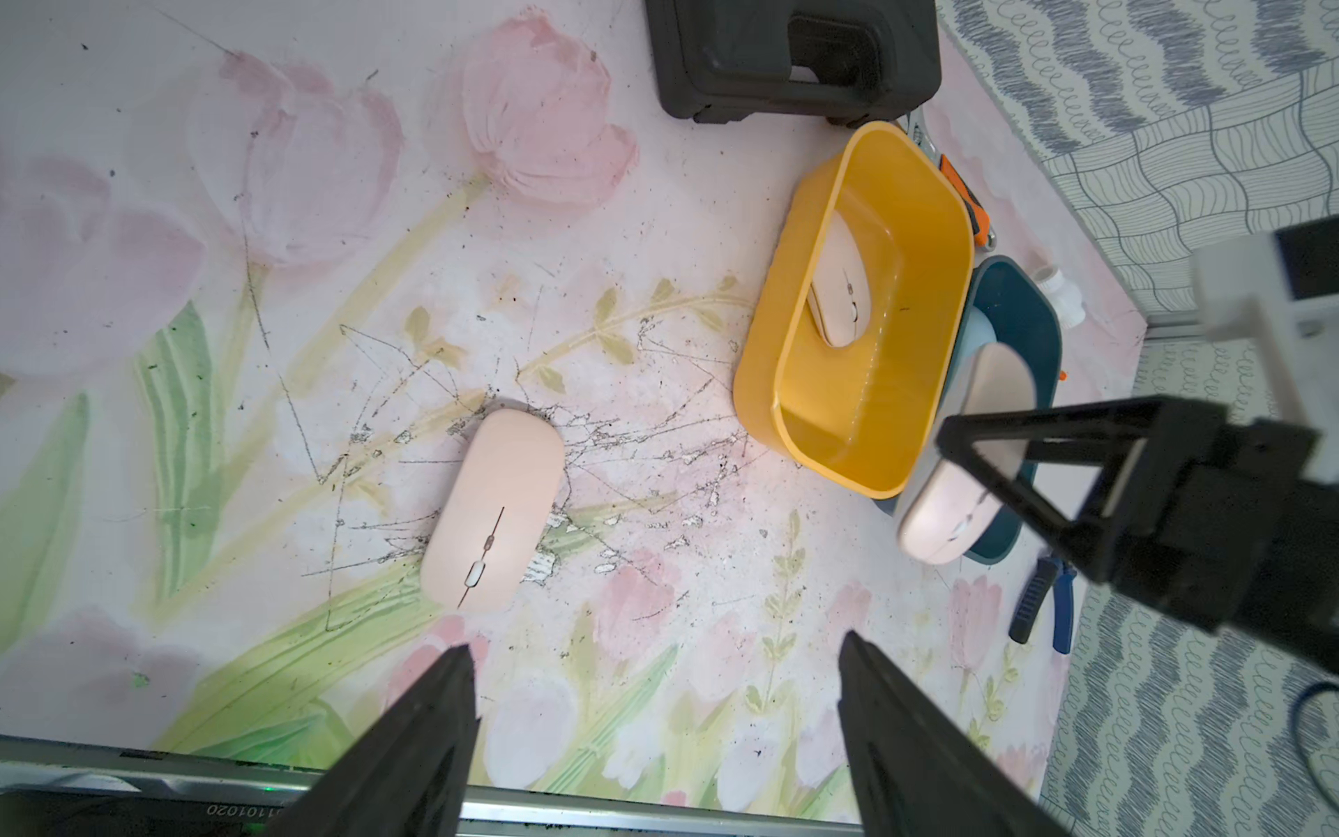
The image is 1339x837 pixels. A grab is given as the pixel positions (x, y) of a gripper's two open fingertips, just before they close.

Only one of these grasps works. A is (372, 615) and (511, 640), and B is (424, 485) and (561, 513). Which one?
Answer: B

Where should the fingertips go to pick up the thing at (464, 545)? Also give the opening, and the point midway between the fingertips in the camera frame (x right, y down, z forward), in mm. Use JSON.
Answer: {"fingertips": [[427, 485], [554, 526]], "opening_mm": 78, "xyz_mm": [-99, 55, 279]}

